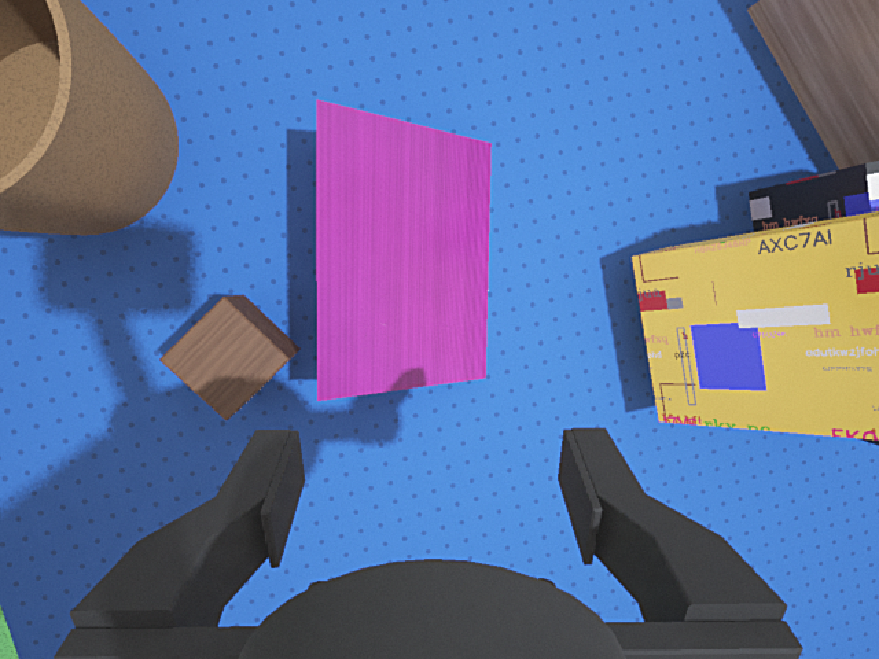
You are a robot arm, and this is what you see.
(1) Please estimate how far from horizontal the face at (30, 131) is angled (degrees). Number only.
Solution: 0
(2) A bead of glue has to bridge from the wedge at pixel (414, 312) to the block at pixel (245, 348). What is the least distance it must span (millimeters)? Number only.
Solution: 13
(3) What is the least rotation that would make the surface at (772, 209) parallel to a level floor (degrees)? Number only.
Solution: 90
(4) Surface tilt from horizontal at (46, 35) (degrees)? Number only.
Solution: 84
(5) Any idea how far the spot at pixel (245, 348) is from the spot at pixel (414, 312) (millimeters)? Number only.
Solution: 73
